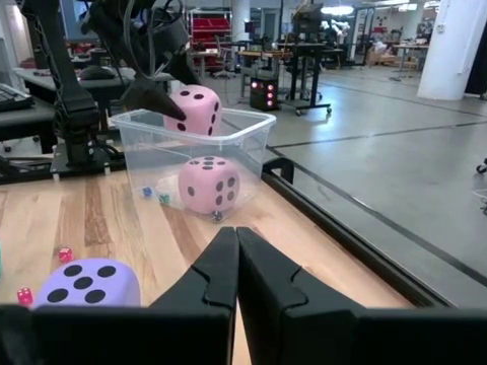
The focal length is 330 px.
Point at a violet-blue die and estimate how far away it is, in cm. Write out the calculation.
Location: (92, 282)
Endpoints: (43, 283), (138, 281)
Size in pixels = √((138 - 43)² + (283 - 281)²) = 95 px
True size ≈ 8.4 cm
Depth = focal length × true size / size in pixels = 330 × 8.4 / 95 = 29.2 cm
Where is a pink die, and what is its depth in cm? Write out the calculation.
Location: (209, 177)
Endpoints: (179, 185), (239, 185)
Size in pixels = 239 - 179 = 60 px
True size ≈ 10.1 cm
Depth = focal length × true size / size in pixels = 330 × 10.1 / 60 = 55.5 cm
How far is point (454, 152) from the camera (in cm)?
331.4
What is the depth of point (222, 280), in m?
0.069
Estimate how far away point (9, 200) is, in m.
0.620
